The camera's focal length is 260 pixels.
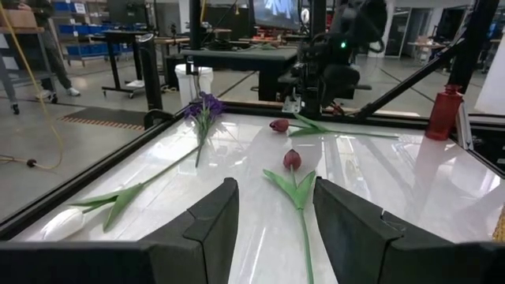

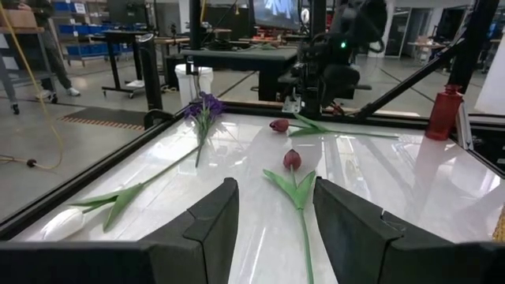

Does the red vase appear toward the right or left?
right
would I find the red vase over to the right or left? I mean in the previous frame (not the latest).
right
